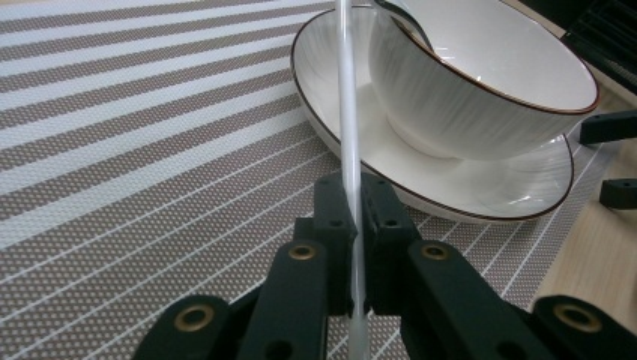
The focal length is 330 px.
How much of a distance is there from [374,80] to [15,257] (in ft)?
0.55

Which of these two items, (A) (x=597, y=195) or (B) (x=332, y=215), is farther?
(A) (x=597, y=195)

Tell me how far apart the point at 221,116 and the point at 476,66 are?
162 mm

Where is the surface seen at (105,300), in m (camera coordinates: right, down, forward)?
(-0.075, 0.043, 0.114)

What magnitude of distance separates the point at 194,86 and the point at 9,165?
0.09 m

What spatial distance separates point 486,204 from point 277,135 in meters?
0.12

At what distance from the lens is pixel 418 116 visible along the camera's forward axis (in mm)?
156

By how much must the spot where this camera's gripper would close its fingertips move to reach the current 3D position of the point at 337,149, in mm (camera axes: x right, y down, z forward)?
(-1, -22, 37)

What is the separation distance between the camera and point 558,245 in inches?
7.66

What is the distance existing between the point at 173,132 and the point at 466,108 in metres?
0.14

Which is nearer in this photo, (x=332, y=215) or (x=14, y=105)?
(x=332, y=215)

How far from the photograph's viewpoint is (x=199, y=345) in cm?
4.9

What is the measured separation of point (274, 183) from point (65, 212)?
0.09m

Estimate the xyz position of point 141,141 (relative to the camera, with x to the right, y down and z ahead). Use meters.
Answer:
(-0.085, -0.018, 0.156)

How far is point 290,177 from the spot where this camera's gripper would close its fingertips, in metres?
0.06

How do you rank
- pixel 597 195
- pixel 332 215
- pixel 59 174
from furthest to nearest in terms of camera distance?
pixel 597 195
pixel 59 174
pixel 332 215

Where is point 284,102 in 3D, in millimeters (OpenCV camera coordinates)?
(-21, -47, 200)

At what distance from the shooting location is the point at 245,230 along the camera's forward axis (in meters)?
0.14

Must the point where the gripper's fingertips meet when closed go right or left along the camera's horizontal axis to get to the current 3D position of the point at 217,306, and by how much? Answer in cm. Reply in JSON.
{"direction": "left", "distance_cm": 2.8}

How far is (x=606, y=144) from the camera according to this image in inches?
11.32

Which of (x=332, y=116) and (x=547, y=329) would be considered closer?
(x=547, y=329)

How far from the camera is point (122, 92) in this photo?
0.559 ft

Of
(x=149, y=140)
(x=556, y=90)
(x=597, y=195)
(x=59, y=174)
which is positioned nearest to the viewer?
(x=59, y=174)

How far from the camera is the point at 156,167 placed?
15.0 centimetres

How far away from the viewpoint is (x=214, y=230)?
0.14 meters

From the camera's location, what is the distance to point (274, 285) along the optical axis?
61mm

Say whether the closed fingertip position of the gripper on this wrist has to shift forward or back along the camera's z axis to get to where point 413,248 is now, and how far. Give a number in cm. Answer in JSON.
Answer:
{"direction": "back", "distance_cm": 4.1}
